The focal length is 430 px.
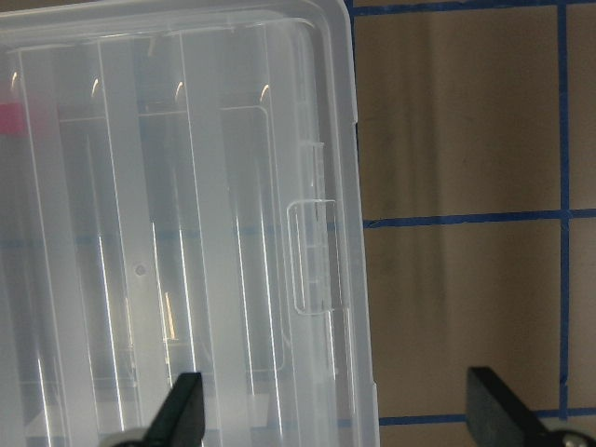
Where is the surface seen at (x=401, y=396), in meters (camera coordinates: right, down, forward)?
(0.119, 0.213, 0.520)

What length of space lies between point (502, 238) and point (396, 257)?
12.5 cm

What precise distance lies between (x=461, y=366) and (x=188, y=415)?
462 millimetres

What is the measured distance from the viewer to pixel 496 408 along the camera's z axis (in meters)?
0.123

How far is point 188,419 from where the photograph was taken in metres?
0.127

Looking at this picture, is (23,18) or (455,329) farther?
(455,329)

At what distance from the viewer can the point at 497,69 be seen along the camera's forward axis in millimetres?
483

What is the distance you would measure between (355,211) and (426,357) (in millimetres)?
277

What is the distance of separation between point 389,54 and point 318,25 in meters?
0.189

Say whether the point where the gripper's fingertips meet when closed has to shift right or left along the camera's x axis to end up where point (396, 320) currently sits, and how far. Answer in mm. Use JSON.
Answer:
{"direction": "right", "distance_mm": 99}

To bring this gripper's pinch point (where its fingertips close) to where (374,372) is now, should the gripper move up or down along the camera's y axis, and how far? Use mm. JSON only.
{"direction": "down", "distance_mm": 122}

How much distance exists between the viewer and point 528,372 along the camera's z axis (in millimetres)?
514

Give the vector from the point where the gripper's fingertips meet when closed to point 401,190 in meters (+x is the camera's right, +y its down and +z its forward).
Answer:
(0.102, -0.095, 0.337)

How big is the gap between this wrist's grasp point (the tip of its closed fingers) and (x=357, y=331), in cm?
18.2

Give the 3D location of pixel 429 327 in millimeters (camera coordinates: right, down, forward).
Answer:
(150, 127, 511)

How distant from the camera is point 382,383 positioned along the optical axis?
519 millimetres

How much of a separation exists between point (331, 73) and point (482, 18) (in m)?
0.267

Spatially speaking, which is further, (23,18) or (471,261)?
(471,261)

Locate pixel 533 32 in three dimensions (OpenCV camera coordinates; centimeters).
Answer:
(25.6, -21.1, 47.8)

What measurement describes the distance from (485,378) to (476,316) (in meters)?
0.406

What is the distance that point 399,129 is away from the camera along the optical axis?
1.610 feet

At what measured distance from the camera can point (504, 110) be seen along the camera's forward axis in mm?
487

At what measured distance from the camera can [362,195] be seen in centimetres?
49.9

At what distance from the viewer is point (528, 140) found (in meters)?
0.489

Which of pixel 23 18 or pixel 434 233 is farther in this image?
pixel 434 233
